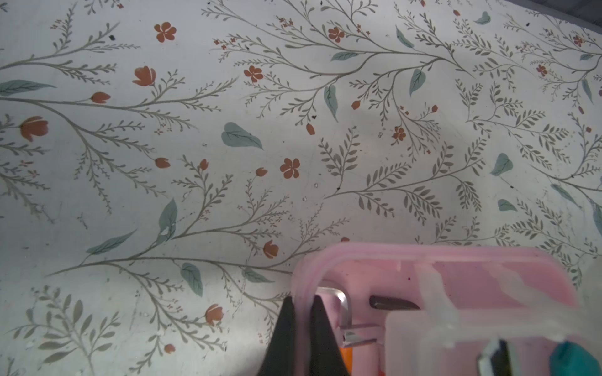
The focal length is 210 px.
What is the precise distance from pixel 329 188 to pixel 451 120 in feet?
0.48

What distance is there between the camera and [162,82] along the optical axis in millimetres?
161

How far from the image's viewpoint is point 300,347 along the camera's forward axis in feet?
0.26

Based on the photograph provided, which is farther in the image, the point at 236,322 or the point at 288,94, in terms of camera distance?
the point at 288,94

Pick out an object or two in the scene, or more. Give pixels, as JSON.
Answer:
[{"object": "hex key", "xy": [344, 309]}]

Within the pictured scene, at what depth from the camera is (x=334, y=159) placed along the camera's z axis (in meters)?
0.18

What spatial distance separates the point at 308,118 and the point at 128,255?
0.523ft

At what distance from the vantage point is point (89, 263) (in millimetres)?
133

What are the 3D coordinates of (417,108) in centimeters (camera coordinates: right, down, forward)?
(11.3, -7.2, 20.6)

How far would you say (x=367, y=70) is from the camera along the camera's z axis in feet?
0.66

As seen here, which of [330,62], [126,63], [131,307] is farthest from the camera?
[330,62]

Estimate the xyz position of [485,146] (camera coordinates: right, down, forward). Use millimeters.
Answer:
(187, -40, 214)

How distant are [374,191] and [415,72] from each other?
0.13 metres

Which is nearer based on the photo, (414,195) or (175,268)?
(175,268)

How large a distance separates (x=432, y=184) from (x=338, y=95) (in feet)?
0.38

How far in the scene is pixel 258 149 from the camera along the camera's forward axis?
0.548ft

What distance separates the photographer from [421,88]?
0.693 ft

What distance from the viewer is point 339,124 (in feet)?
0.61
